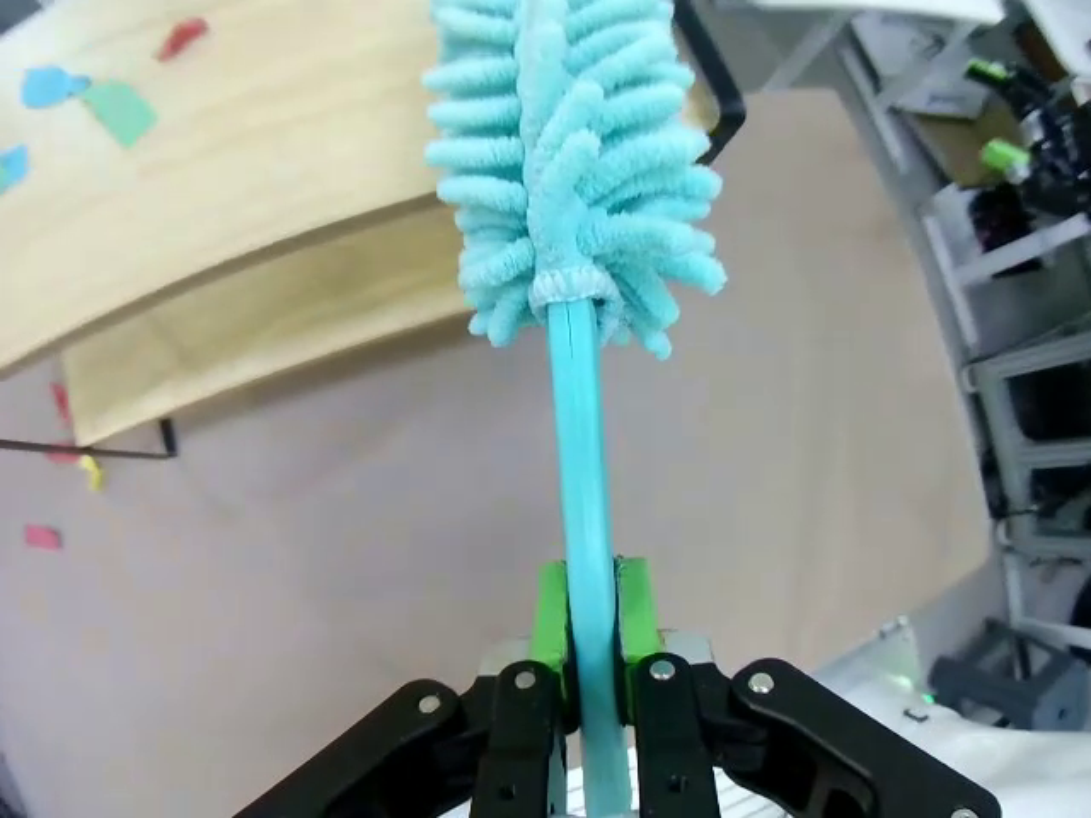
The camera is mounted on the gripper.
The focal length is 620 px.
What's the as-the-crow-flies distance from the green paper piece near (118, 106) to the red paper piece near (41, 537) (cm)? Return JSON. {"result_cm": 50.5}
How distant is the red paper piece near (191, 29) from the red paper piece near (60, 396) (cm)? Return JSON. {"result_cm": 46.7}
